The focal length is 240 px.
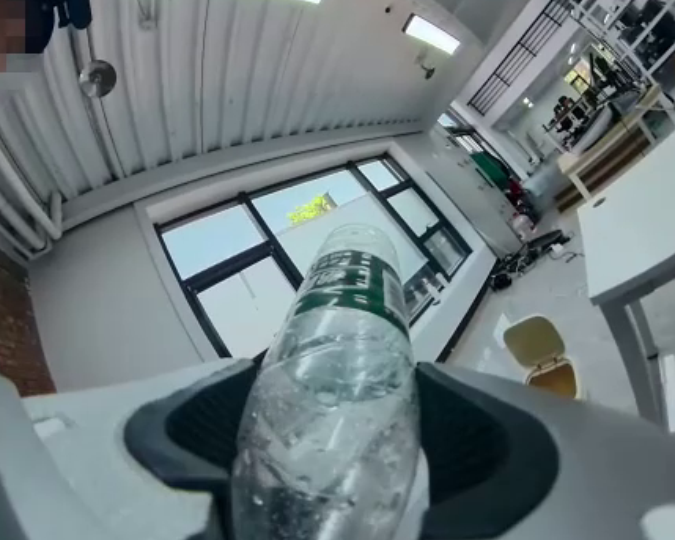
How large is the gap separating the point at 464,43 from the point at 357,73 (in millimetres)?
2280

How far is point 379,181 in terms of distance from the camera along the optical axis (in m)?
3.45

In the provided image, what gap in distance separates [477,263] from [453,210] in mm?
919

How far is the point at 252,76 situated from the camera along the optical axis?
4.938 ft

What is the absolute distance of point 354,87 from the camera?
232.2 centimetres

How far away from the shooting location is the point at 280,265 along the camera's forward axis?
2208 millimetres

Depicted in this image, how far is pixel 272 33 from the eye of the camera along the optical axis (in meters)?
1.25

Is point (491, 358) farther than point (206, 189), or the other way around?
point (206, 189)

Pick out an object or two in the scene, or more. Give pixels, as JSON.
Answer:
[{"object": "bottle", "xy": [334, 436]}]

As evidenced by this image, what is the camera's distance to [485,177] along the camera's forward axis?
324.2cm

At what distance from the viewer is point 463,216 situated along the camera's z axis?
3.28m

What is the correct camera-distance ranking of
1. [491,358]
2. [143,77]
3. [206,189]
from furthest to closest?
[206,189] → [491,358] → [143,77]

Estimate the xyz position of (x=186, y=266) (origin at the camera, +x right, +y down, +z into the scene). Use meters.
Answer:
(-1.330, -0.008, 1.888)

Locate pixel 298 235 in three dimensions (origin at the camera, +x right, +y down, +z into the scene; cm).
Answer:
(-41.8, -36.4, 247.0)

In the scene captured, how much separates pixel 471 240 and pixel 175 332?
3803 mm

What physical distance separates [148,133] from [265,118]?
108.8cm

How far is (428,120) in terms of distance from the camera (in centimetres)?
389.9

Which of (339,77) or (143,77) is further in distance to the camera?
(339,77)
